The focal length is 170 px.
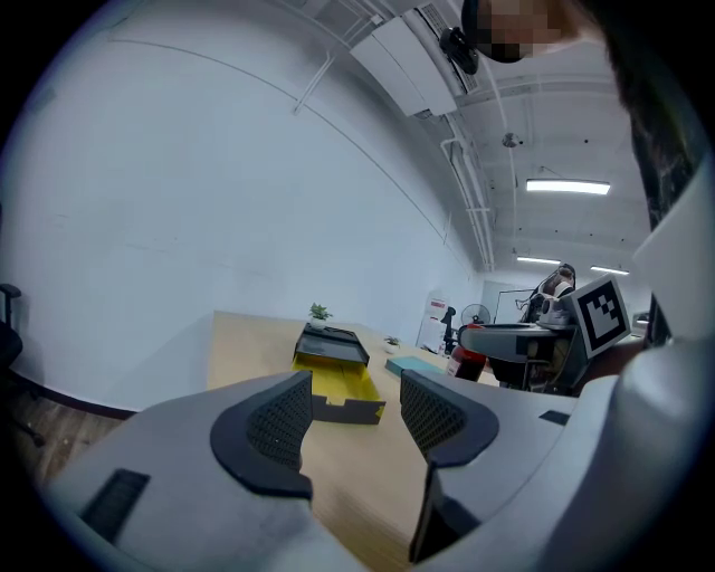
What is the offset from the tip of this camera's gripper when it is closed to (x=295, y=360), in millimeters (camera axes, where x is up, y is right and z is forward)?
(-145, -178, 308)

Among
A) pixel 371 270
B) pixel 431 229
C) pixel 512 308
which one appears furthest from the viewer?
pixel 512 308

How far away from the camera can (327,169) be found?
1024 mm

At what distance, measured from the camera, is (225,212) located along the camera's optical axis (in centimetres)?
66.8

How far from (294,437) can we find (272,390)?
35 millimetres

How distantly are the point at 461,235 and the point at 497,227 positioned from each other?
198.3cm

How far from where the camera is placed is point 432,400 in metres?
0.067

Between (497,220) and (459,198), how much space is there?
177.5 centimetres

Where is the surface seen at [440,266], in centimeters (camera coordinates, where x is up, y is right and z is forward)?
(33.5, 133.8, 258.0)

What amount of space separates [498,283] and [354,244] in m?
5.776

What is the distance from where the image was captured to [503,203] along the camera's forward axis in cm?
308.7

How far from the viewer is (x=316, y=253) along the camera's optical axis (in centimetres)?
106.7

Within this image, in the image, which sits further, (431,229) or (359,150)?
(431,229)

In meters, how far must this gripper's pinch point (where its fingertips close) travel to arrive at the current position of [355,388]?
0.353

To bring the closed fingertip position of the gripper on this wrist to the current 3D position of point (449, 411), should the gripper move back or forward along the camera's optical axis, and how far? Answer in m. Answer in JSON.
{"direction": "back", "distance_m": 0.054}

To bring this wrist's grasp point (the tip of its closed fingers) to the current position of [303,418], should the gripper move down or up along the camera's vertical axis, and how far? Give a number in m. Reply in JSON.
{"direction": "down", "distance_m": 0.021}

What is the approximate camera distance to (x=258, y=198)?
30.24 inches

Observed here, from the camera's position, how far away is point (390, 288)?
5.509ft

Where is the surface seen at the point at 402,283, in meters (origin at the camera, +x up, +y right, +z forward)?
(0.041, 0.488, 1.830)

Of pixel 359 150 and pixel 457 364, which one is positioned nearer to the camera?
pixel 457 364

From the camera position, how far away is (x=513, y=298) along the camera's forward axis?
3006 millimetres

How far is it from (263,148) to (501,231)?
5.816 metres

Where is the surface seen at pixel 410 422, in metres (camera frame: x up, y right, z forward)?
(-0.080, 0.030, 0.081)

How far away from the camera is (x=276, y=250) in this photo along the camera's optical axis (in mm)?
888

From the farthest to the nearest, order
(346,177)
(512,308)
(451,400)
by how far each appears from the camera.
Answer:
(512,308) > (346,177) > (451,400)

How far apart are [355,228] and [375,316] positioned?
0.825 metres

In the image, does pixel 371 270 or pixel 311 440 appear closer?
pixel 311 440
